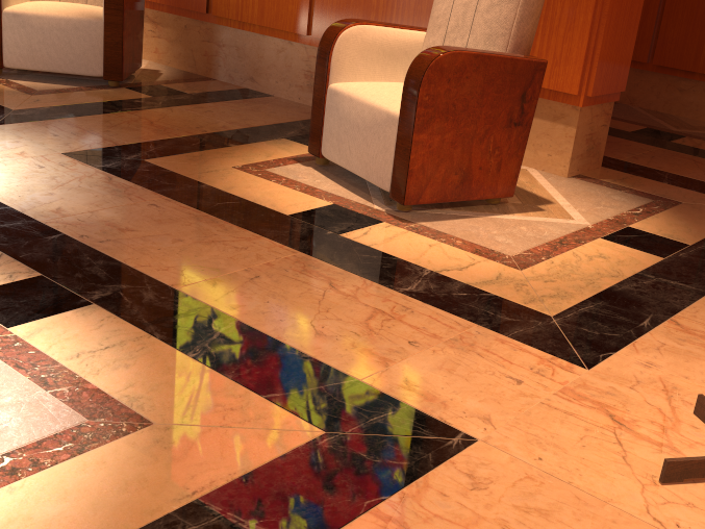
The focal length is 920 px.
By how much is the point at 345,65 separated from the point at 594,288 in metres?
1.44

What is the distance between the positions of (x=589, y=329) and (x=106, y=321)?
4.23 ft

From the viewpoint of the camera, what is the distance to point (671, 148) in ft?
16.2

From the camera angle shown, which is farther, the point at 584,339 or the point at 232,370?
the point at 584,339

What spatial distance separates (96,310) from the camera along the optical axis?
2323 millimetres

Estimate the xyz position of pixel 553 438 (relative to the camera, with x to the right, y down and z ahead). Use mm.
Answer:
(428, 372, 1973)

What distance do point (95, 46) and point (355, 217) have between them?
7.50 ft

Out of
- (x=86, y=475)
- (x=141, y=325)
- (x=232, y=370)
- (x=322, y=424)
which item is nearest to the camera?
(x=86, y=475)

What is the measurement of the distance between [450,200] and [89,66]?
7.92 ft

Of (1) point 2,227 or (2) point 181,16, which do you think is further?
(2) point 181,16

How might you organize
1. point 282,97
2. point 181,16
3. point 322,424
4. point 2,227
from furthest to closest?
point 181,16 > point 282,97 > point 2,227 > point 322,424

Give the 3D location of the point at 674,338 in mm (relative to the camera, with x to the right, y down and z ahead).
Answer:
(884, 204, 2544)

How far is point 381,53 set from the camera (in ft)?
12.3

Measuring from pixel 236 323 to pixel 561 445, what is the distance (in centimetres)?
86

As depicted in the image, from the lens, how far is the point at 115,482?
1663 mm

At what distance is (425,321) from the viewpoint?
2.48m

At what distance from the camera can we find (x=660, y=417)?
2115 mm

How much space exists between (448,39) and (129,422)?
7.59 feet

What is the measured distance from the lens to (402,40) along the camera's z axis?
3.78 m

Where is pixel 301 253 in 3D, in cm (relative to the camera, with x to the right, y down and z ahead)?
(-16, -3, 286)

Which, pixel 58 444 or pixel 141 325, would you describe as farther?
pixel 141 325

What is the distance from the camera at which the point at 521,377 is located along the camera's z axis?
223 cm

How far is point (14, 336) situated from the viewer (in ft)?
7.03
